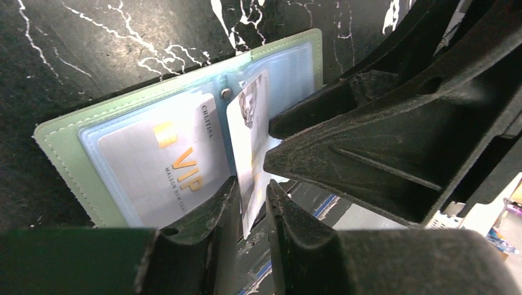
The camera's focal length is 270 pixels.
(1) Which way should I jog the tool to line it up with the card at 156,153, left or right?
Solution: For the card at 156,153, it's left.
